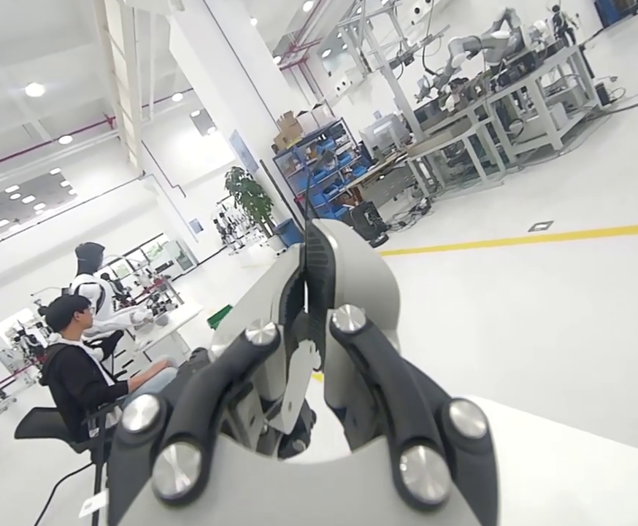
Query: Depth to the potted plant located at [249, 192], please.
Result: 480.0 cm
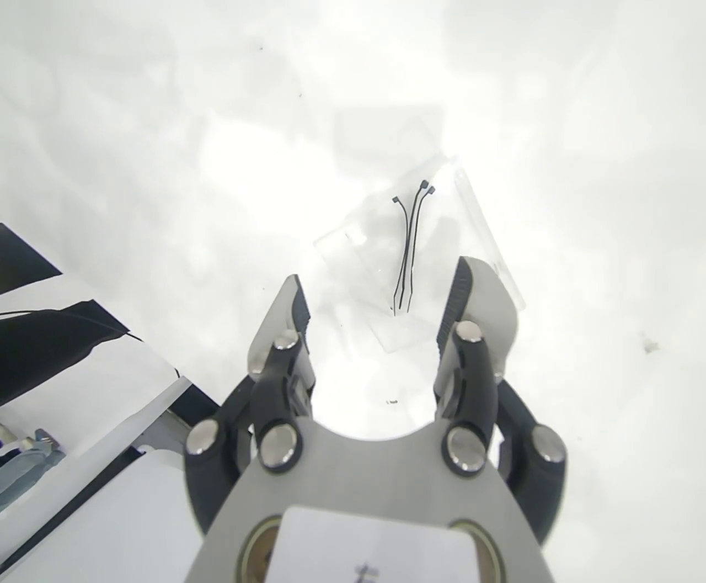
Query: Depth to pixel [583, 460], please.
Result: 22.7 cm
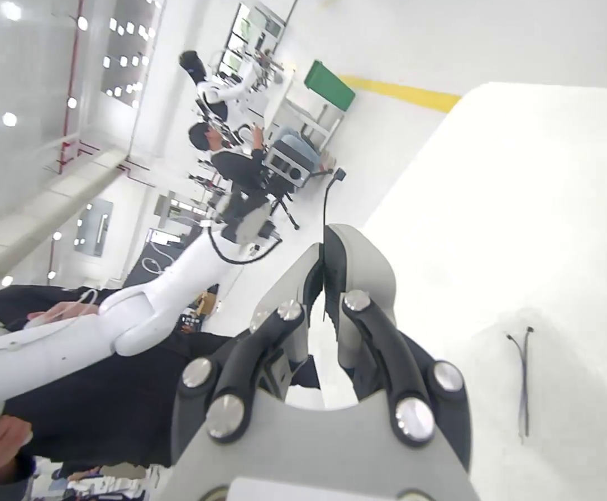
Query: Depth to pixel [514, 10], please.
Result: 113.4 cm
